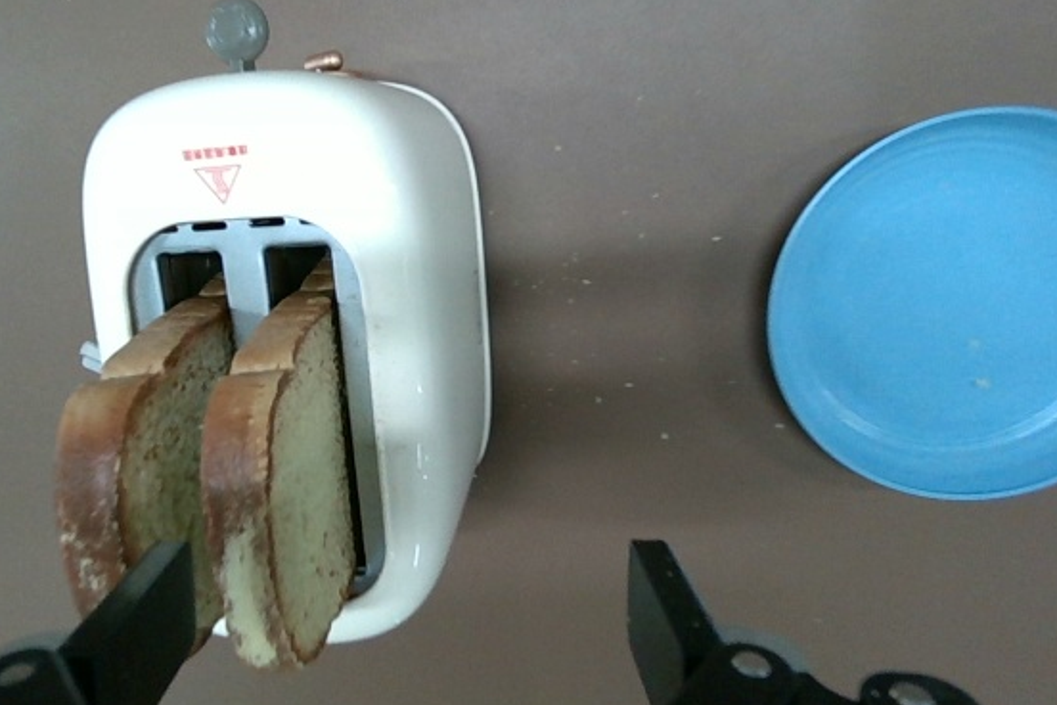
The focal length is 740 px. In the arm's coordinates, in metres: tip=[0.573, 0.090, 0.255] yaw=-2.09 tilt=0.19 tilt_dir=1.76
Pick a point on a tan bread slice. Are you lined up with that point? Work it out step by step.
Tan bread slice: at (276, 499)
Spot straight below the gripper: (507, 290)
Gap right in the image: about -0.048 m
Gap up in the image: about -0.010 m
Image right, in the arm's axes = (cos(yaw), sin(yaw)) = (cos(-2.09), sin(-2.09)) = (-0.496, -0.868)
Image up, in the arm's axes = (-sin(yaw), cos(yaw)) = (0.868, -0.496)
Move = gap right * image right + gap up * image up = -0.048 * (-0.496, -0.868) + (-0.010) * (0.868, -0.496) = (0.015, 0.047) m
Goal = tip + move = (0.573, 0.090) + (0.015, 0.047) = (0.588, 0.137) m
Distance to move = sqrt(0.015^2 + 0.047^2) = 0.049 m
Lined up (within 0.02 m)? 0.049 >= 0.02, so no
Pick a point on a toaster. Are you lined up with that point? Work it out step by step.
Toaster: at (247, 173)
Spot straight below the gripper: (507, 290)
Gap right in the image: about -0.076 m
Gap up in the image: about 0.078 m
Image right, in the arm's axes = (cos(yaw), sin(yaw)) = (cos(-2.09), sin(-2.09)) = (-0.496, -0.868)
Image up, in the arm's axes = (-sin(yaw), cos(yaw)) = (0.868, -0.496)
Move = gap right * image right + gap up * image up = -0.076 * (-0.496, -0.868) + 0.078 * (0.868, -0.496) = (0.105, 0.027) m
Goal = tip + move = (0.573, 0.090) + (0.105, 0.027) = (0.678, 0.117) m
Distance to move = sqrt(0.105^2 + 0.027^2) = 0.108 m
Lined up (within 0.02 m)? 0.108 >= 0.02, so no
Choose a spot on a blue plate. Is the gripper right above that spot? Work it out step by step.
Blue plate: at (920, 292)
Spot straight below the gripper: (507, 290)
Gap right in the image: about 0.215 m
Gap up in the image: about 0.003 m
Image right, in the arm's axes = (cos(yaw), sin(yaw)) = (cos(-2.09), sin(-2.09)) = (-0.496, -0.868)
Image up, in the arm's axes = (-sin(yaw), cos(yaw)) = (0.868, -0.496)
Move = gap right * image right + gap up * image up = 0.215 * (-0.496, -0.868) + 0.003 * (0.868, -0.496) = (-0.104, -0.188) m
Goal = tip + move = (0.573, 0.090) + (-0.104, -0.188) = (0.469, -0.098) m
Distance to move = sqrt((-0.104)^2 + (-0.188)^2) = 0.215 m
Lined up (within 0.02 m)? 0.215 >= 0.02, so no
